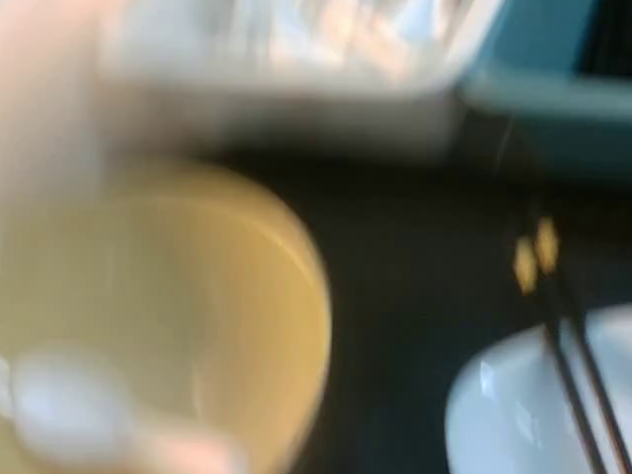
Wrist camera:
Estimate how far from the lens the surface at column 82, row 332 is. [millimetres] ~455 mm
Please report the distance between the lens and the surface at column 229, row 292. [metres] ~0.424 m
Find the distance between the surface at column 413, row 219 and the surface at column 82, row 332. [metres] ~0.184 m
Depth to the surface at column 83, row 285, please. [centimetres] ~45.4 cm
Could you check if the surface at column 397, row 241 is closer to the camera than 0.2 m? no
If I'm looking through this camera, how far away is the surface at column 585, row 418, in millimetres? ~379 mm
